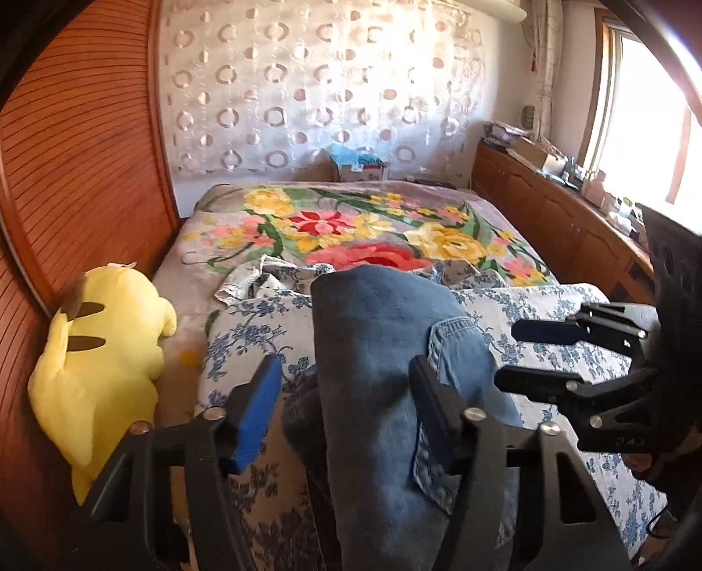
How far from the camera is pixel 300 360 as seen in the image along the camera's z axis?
235 millimetres

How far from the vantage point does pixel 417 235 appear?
36.23 inches

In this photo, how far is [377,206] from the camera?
1048mm

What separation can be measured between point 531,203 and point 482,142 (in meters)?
0.69

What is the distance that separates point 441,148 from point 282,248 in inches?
62.78

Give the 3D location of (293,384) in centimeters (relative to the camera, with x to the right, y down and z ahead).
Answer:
(-4.1, 7.4, 21.5)

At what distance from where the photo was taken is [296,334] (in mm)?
255

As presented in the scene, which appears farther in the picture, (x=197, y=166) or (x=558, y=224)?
(x=197, y=166)

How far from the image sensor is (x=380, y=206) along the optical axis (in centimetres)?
105.0

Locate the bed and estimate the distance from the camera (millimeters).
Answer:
(534,304), 306 millimeters

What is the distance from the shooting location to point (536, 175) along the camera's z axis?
1.25 meters

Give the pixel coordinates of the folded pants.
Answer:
[386, 352]

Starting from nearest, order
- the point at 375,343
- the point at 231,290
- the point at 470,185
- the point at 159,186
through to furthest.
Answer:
the point at 375,343 → the point at 231,290 → the point at 159,186 → the point at 470,185

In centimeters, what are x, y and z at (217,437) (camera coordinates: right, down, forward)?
(-3.7, 4.2, 6.5)

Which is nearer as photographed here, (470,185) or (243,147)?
(243,147)

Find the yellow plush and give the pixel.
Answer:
(101, 352)

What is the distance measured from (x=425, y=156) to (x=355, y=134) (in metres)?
0.53

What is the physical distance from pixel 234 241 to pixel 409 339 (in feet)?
2.44

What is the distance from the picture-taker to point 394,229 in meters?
0.93

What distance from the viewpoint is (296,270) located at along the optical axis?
0.65 m
